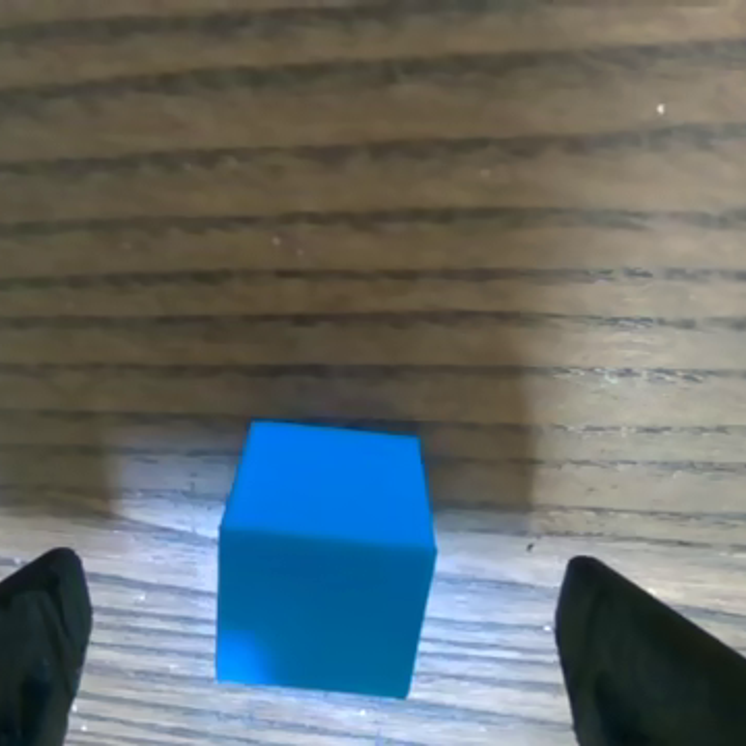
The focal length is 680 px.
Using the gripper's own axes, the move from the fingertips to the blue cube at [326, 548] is 0.001 m right, 0.018 m up and 0.011 m back.
